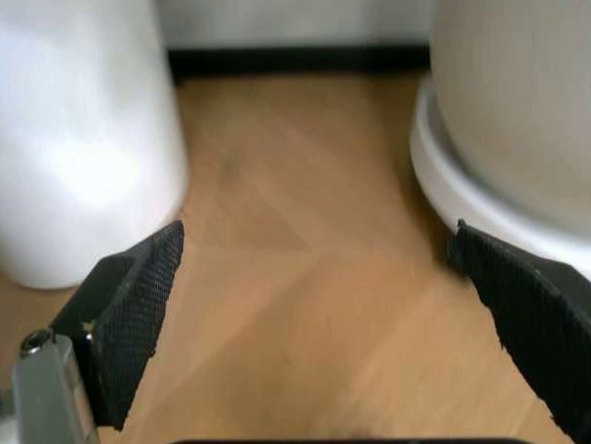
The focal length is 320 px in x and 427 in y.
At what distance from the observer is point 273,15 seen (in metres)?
0.740

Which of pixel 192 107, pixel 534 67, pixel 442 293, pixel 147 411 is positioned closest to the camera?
pixel 534 67

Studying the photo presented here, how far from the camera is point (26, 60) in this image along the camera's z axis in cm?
31.5

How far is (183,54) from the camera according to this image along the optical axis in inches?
30.93

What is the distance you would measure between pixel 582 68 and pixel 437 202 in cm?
18.3

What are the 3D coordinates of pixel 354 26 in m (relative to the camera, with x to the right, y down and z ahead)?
(0.133, -0.331, 0.726)

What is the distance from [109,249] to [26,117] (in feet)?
0.579

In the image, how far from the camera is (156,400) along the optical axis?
37.6 centimetres

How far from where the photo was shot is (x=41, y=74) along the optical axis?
1.077 ft

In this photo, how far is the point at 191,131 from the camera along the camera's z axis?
0.668 m

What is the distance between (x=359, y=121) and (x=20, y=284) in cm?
62.6

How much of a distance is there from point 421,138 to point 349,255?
162mm

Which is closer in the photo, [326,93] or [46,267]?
[46,267]

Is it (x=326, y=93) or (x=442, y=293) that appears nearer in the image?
(x=442, y=293)

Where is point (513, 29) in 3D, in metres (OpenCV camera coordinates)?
(0.196, -0.129, 0.292)

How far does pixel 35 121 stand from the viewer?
34.4 cm

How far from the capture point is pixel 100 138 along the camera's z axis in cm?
40.0

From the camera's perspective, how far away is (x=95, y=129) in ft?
1.280

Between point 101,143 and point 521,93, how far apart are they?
47.2 centimetres

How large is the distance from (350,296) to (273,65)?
1.692ft

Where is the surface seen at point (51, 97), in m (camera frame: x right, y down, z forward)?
(-0.270, -0.103, 0.343)

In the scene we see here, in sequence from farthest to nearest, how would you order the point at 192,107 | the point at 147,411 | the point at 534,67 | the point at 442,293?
the point at 192,107, the point at 442,293, the point at 147,411, the point at 534,67
